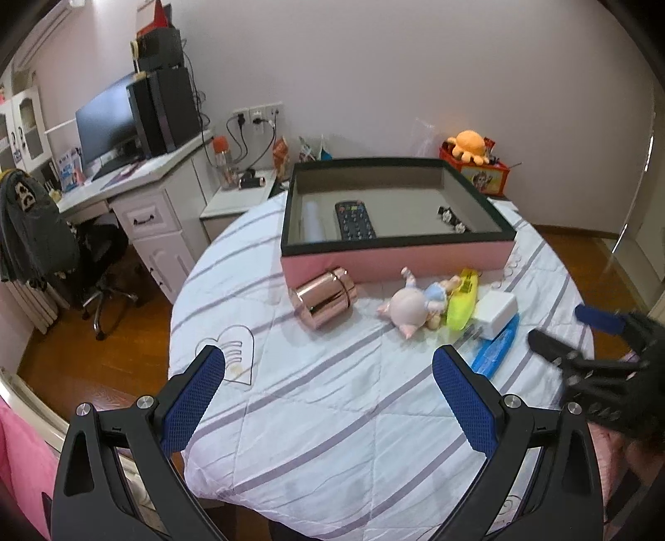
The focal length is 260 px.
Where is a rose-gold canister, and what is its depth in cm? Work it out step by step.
Location: (324, 296)
Edge pixels: (316, 278), (333, 318)
Apparent size = sqrt((333 - 316)^2 + (318 - 278)^2) = 43 px
Actual size: about 4.0 cm
Depth = focal length * actual size / apparent size = 260 * 4.0 / 43 = 24.2 cm
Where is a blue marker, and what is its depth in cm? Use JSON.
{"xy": [497, 352], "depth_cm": 19.2}
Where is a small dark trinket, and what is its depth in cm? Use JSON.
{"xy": [451, 219], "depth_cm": 33.6}
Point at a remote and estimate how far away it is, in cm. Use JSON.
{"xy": [354, 221], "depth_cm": 33.5}
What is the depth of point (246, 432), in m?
0.171
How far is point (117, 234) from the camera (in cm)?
104.5
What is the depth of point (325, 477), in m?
0.144
